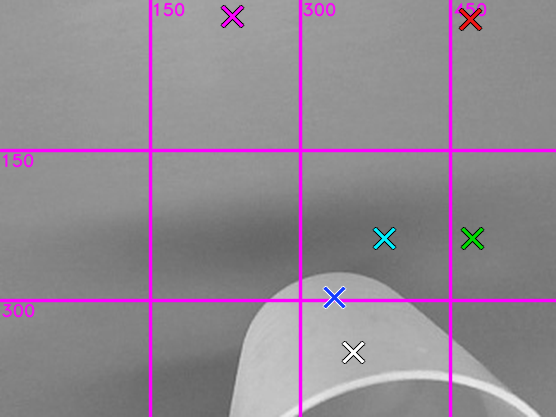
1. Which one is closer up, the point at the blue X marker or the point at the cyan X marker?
the point at the blue X marker
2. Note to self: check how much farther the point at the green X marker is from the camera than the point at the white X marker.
14.9 cm
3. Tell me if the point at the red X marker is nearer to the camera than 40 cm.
yes
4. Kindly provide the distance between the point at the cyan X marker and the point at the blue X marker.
10.7 cm
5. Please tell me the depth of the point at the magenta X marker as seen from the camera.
27.1 cm
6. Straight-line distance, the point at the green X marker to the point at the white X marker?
16.5 cm
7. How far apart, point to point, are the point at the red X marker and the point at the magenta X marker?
9.7 cm
